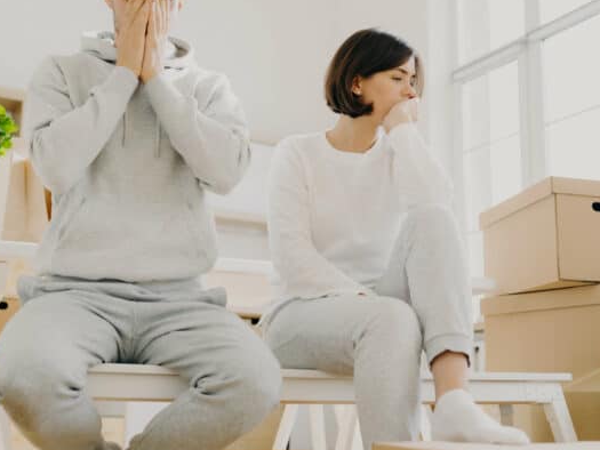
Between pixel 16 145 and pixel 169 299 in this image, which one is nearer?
pixel 169 299

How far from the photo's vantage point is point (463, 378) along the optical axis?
1.14 metres

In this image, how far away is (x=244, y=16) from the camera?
13.6 feet

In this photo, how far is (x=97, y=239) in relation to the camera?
4.11 feet

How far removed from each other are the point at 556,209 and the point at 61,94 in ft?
3.63

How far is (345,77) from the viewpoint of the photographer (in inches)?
62.9

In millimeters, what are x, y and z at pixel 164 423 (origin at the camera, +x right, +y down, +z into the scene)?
(-183, 267, 1104)

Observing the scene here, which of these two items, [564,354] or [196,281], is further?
[564,354]

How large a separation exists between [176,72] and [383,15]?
259 centimetres

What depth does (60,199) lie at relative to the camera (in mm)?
1318

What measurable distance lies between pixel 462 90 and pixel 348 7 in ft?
2.91

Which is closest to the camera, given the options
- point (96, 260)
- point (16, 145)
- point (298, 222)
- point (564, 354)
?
point (96, 260)

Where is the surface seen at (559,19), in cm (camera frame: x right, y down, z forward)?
(100, -79, 314)

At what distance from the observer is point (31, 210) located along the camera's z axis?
7.55ft

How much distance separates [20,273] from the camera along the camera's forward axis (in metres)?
2.05

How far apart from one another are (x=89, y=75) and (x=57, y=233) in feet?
0.96

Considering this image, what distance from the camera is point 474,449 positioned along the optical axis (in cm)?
83

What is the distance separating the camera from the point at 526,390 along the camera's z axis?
1.39 meters

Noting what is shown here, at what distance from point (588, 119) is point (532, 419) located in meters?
1.65

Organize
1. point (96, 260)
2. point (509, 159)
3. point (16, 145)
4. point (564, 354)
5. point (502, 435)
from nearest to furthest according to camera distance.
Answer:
point (502, 435), point (96, 260), point (564, 354), point (16, 145), point (509, 159)

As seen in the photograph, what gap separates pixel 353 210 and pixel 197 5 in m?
2.81

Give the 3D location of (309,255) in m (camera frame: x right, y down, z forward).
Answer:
(0.02, 0.05, 1.39)

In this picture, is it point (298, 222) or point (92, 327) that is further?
point (298, 222)
